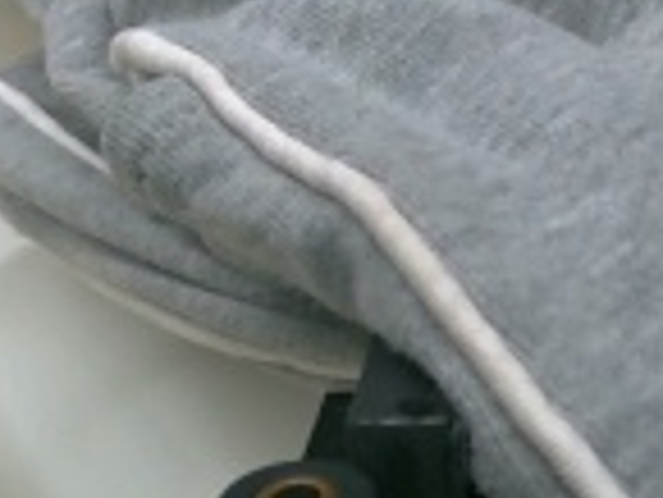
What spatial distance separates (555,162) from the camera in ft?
0.308

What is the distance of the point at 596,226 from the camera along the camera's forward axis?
8.9 centimetres

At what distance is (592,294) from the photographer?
84 millimetres

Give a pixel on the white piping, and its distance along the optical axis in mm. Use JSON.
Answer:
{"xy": [464, 322], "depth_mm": 81}

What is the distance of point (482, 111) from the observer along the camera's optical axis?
0.325 feet

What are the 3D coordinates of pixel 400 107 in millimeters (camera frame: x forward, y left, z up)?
(100, -7, 14)

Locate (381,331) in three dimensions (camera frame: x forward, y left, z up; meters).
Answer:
(0.086, -0.005, -0.007)

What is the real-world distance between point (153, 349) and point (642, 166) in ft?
0.420

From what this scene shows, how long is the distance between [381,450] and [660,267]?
0.032 m

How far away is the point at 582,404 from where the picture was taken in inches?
3.05

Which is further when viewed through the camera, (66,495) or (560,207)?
(66,495)

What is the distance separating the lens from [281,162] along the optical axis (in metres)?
0.094

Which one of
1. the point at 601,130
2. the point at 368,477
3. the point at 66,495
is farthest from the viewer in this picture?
the point at 66,495

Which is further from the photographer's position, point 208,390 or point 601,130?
point 208,390

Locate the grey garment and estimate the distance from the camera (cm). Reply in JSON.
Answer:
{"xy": [624, 244], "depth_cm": 8.8}

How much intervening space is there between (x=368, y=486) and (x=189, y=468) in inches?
4.93

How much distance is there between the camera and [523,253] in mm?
86

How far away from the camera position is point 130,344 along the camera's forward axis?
0.667ft
